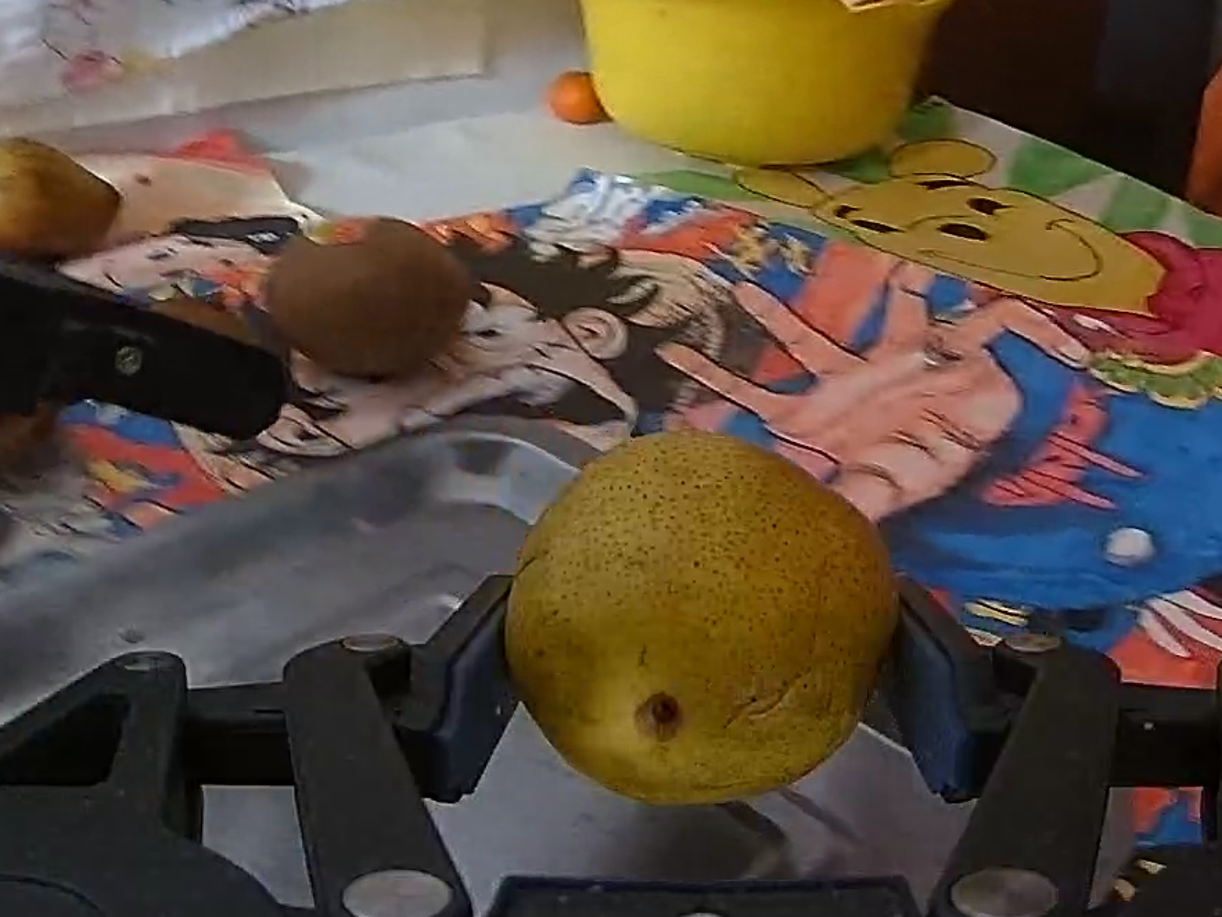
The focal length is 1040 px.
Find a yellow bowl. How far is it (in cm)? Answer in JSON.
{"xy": [757, 72], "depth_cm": 48.0}
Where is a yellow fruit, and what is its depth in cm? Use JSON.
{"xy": [703, 610], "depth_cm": 11.0}
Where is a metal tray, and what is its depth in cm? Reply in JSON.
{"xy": [372, 542], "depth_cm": 24.6}
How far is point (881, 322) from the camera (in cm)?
33.6
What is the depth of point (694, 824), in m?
0.175
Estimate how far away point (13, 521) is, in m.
0.233
